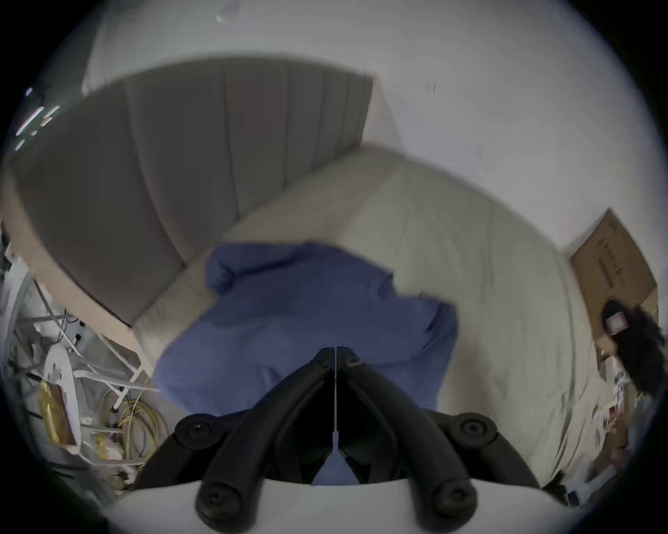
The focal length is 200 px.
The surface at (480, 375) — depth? Around 23.2 cm
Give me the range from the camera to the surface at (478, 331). Around 28.0 cm
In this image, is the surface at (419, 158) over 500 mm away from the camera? Yes
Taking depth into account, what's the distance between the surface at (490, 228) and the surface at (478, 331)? Around 39.6 cm
